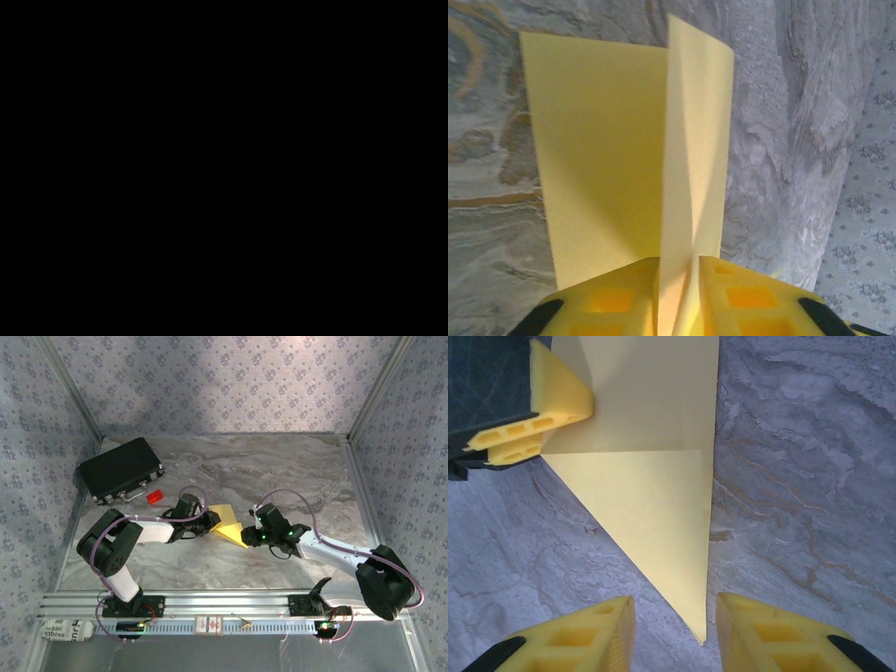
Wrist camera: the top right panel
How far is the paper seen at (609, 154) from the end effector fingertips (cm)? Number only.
4.6

